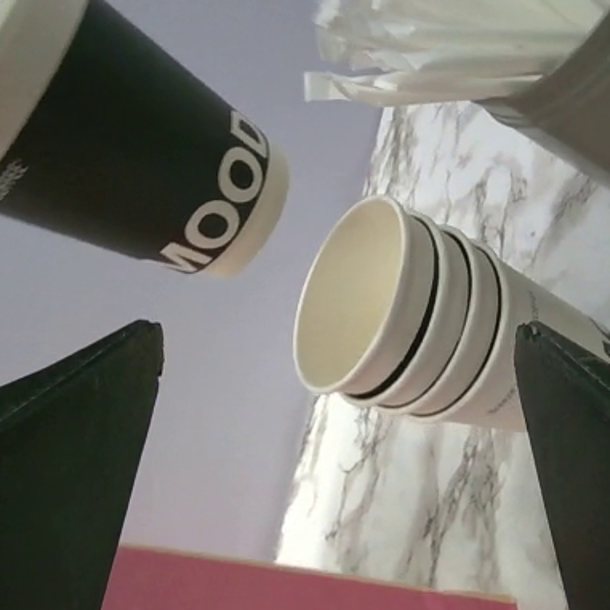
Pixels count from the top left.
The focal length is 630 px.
what sideways move puts the gripper in line with the cup seen at (108, 149)? left 7.1 centimeters
From the tips of the fingers, how far forward along the approach axis is the cup seen at (108, 149)? 6.7 centimeters
